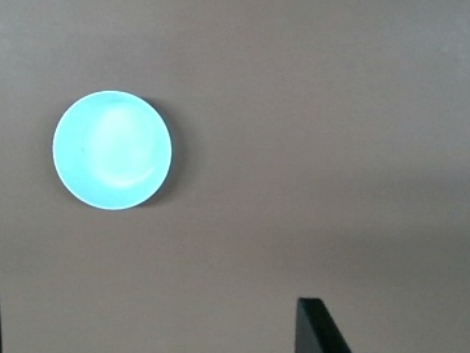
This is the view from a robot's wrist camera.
Q: Looking at the blue bowl, how wide is it in metres?
A: about 0.123 m
Q: Estimate how far from the lens the blue bowl is. Report lengths in metres.
A: about 0.543 m
